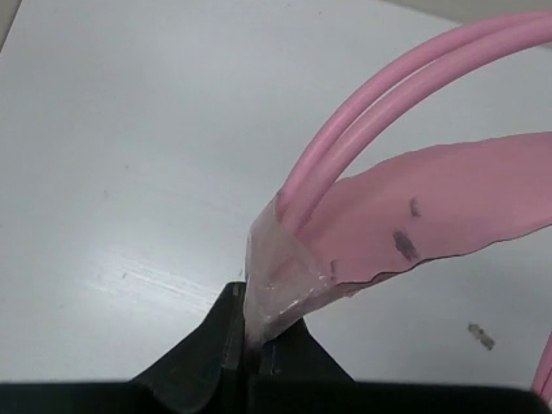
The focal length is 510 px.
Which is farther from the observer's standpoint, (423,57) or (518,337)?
(518,337)

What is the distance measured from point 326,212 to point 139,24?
0.501 m

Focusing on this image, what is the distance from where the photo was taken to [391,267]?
0.322 feet

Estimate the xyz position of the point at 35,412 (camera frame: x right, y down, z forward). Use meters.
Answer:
(-0.016, 0.013, 0.033)

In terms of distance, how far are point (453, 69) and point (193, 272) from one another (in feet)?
1.360

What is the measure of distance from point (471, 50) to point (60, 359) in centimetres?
47.5

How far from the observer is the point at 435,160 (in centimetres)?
11.5

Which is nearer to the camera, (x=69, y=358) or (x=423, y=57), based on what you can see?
(x=423, y=57)

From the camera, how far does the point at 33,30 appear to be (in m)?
0.542

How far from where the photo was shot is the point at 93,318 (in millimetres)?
482

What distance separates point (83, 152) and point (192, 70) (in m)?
0.137

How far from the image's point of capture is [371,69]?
1.762 feet

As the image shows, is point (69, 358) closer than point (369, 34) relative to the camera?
Yes

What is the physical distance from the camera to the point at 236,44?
0.542m

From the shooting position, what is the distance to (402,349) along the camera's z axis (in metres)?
0.478

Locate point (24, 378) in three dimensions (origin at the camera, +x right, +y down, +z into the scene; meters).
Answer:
(-0.236, 0.161, 0.469)

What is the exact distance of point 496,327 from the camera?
0.483 meters
